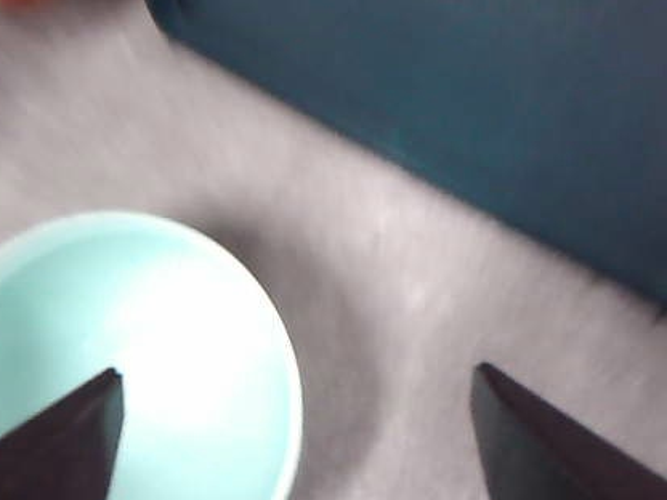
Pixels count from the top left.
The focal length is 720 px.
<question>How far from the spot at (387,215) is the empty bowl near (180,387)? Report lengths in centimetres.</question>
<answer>10.2cm</answer>
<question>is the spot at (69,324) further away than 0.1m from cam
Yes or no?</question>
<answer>Yes</answer>
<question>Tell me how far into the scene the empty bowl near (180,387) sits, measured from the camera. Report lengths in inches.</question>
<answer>10.7in</answer>
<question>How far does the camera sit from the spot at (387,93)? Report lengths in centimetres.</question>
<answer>28.6cm</answer>
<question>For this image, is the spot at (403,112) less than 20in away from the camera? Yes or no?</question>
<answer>Yes</answer>
